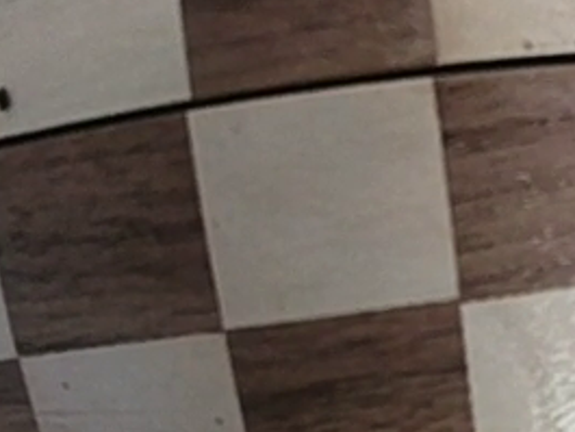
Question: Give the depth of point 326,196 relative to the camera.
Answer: Looks like 3.6 inches.

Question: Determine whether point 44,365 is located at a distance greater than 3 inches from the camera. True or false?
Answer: True

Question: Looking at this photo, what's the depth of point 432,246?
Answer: About 3.5 inches from the camera.

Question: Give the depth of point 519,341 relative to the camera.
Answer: 3.5 inches or so.

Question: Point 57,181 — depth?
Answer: 3.7 inches or so.

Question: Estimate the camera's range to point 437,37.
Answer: I'd estimate 3.4 inches.

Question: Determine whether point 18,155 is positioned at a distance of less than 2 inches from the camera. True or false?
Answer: False

